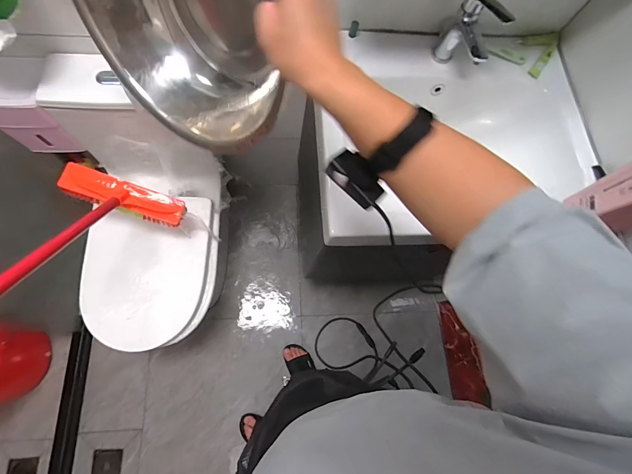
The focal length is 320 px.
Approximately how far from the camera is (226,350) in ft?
4.317

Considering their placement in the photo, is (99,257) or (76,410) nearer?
(99,257)

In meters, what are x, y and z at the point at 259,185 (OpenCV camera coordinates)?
(-0.270, -0.243, 1.468)

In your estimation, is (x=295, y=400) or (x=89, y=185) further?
(x=89, y=185)

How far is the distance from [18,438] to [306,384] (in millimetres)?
1452

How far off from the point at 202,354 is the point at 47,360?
2.096ft

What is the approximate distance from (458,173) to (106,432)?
4.922 feet

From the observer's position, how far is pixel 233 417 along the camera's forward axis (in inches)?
50.12

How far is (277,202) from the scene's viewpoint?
4.948 feet

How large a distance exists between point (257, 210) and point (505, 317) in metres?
1.334

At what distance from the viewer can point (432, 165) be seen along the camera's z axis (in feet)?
0.913

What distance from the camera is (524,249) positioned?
239mm

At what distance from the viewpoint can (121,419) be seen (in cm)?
118.8

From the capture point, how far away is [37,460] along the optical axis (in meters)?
1.131

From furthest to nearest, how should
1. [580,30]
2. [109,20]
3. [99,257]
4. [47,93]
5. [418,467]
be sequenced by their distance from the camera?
[99,257]
[580,30]
[47,93]
[109,20]
[418,467]

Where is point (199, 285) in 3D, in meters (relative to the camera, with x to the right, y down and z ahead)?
(-0.351, 0.144, 0.939)

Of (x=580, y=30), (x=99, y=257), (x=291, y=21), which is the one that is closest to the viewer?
(x=291, y=21)

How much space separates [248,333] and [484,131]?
1.107 meters

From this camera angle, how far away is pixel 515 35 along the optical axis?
2.512 ft

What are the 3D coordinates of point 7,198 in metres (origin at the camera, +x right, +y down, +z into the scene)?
(-1.112, -0.140, 1.086)

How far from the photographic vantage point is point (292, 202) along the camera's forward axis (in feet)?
4.984

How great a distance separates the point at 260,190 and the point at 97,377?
3.249 ft
